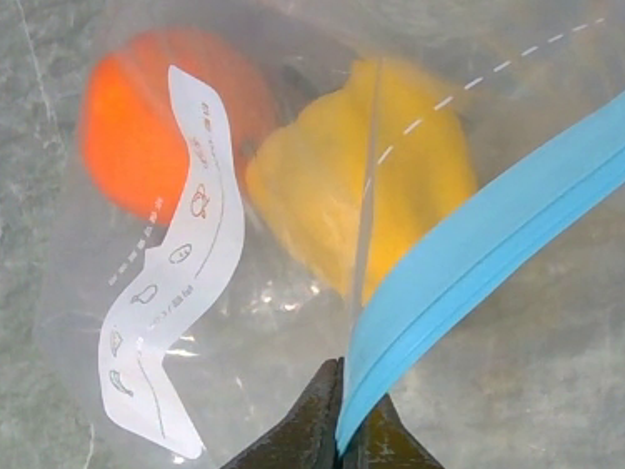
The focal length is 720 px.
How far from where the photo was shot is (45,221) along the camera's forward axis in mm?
372

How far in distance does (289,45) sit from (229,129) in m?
0.045

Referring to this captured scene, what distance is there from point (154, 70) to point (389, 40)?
0.318 feet

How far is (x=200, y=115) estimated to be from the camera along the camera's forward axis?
0.302 metres

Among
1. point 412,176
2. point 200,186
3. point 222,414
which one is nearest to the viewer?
point 412,176

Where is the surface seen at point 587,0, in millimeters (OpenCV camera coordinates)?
(106, -90, 275)

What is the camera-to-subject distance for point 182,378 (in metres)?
0.348

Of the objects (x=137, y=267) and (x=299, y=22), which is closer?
(x=299, y=22)

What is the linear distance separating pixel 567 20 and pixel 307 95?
107 millimetres

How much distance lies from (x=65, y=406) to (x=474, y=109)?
10.14 inches

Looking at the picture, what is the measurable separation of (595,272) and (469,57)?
102 mm

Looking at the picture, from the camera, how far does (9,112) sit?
0.370 metres

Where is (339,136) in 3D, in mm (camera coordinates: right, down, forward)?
(11, -36, 267)

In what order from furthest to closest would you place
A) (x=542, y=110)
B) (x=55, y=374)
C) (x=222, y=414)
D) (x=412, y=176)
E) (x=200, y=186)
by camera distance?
1. (x=55, y=374)
2. (x=222, y=414)
3. (x=200, y=186)
4. (x=542, y=110)
5. (x=412, y=176)

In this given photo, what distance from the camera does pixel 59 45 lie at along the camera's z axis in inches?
14.00

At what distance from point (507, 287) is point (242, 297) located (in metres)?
0.116

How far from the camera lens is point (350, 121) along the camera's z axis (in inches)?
10.49

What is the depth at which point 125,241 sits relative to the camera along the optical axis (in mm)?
357

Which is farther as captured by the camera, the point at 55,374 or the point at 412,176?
the point at 55,374

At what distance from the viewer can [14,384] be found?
39.4 centimetres

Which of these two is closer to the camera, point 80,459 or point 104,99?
point 104,99

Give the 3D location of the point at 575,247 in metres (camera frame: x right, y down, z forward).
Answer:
(0.109, 0.005, 0.290)

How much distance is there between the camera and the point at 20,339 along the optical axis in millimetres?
388
